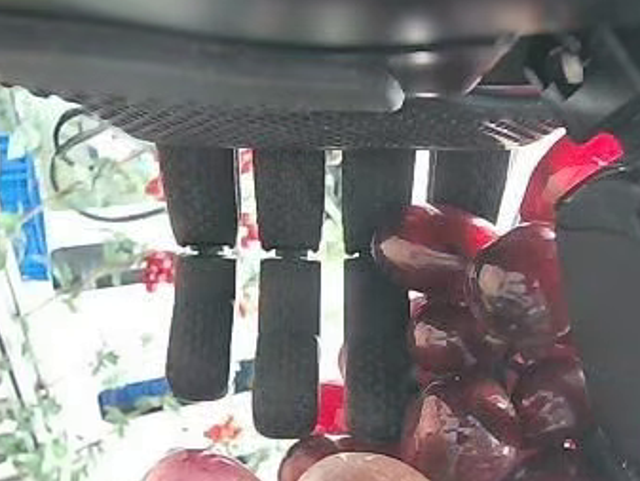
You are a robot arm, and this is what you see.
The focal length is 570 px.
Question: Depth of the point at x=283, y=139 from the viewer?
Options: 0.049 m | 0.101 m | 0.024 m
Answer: 0.101 m

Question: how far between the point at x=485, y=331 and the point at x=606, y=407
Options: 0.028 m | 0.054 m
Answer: 0.028 m

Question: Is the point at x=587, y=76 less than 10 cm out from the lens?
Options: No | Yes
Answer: Yes

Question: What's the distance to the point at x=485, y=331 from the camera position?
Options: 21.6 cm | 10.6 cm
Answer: 10.6 cm

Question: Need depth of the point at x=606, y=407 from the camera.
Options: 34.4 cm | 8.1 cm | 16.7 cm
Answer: 8.1 cm

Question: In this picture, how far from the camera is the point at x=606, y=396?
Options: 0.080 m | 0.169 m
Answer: 0.080 m

